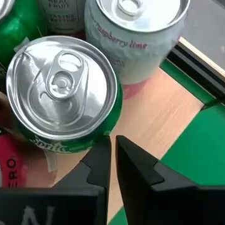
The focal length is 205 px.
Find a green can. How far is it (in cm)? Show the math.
Position in the image: (64, 93)
Edges: (46, 36), (82, 151)
Span in pixels = √((82 - 46)² + (151 - 36)²) = 121 px
Actual span ≈ 6.6 cm
Distance = focal length × actual span / span in pixels = 205 × 6.6 / 121 = 11.2 cm
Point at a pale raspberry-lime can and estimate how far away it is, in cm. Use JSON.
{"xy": [139, 37], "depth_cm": 11.3}
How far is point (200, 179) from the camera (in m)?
0.26
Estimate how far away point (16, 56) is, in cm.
10.7
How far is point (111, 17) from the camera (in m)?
0.11
